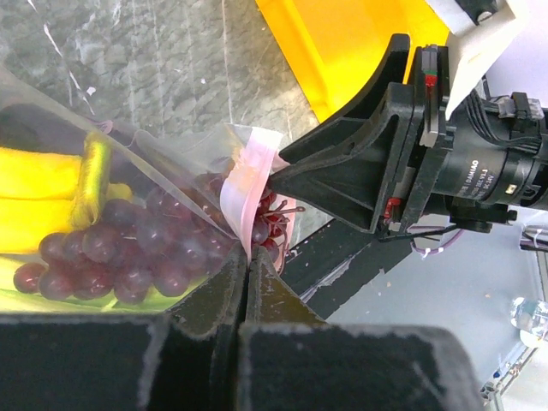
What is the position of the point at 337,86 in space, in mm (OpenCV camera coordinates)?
(83, -155, 482)

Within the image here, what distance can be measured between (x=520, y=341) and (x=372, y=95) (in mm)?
832

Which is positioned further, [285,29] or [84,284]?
[285,29]

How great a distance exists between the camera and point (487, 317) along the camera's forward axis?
2.370ft

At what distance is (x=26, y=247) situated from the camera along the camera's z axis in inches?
9.16

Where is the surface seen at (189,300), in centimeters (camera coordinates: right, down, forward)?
(-2.0, 2.3, 8.8)

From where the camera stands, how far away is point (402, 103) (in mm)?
172

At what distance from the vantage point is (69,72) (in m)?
0.33

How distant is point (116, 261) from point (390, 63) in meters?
0.20

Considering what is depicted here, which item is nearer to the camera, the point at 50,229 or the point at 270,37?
the point at 50,229

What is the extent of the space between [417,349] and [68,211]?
0.844 ft

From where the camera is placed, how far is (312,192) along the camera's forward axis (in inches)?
9.87

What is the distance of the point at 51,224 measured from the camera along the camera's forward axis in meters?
0.24

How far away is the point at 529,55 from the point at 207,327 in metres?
0.76

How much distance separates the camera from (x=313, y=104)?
450mm

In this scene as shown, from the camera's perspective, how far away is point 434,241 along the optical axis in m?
0.61

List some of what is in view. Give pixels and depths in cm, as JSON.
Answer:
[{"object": "pinkish zipper", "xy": [245, 181], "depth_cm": 14.7}]

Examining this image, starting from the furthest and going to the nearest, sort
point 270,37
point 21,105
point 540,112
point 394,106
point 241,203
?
point 270,37, point 21,105, point 540,112, point 394,106, point 241,203
